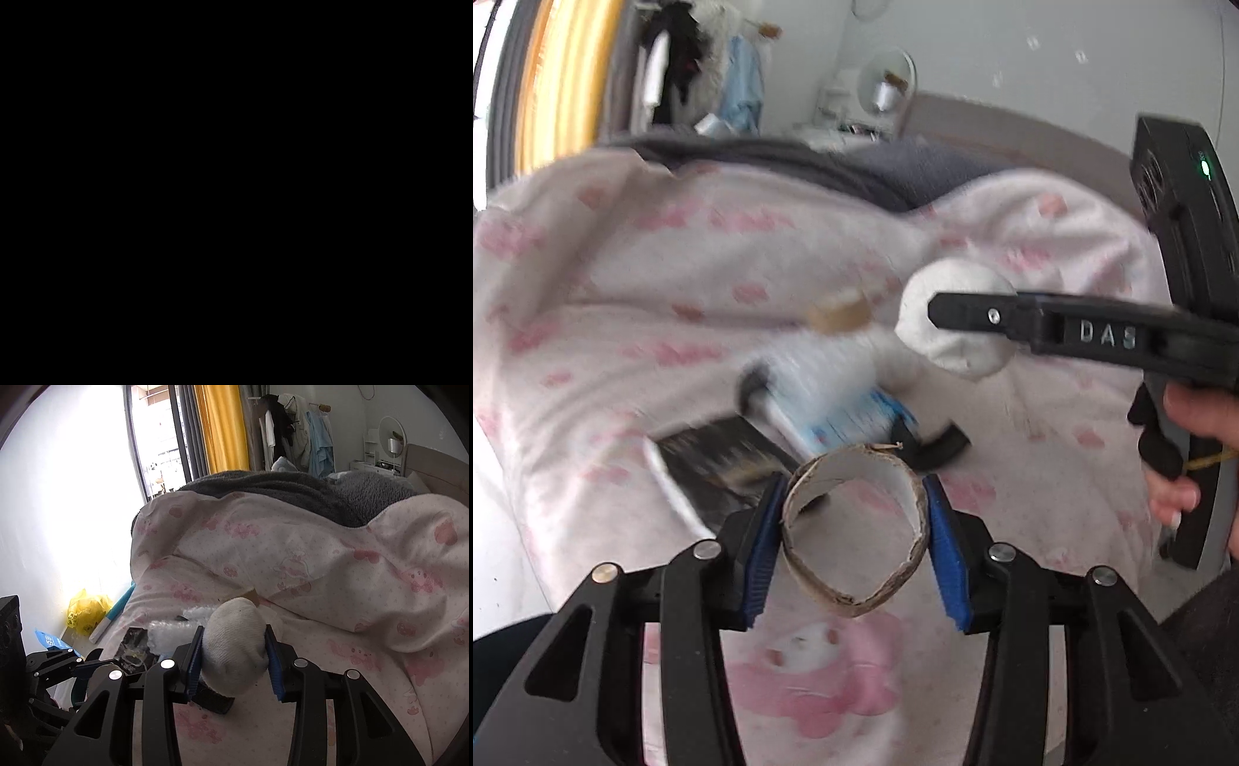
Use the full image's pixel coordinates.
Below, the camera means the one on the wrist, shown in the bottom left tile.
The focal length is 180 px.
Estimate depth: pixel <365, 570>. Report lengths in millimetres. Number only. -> 171
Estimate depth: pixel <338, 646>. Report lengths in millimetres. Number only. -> 184
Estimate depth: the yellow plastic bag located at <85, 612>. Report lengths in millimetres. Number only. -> 764
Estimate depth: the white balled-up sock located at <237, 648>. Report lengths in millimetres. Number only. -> 89
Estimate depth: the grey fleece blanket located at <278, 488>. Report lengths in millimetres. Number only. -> 322
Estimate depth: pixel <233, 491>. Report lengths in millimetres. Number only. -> 345
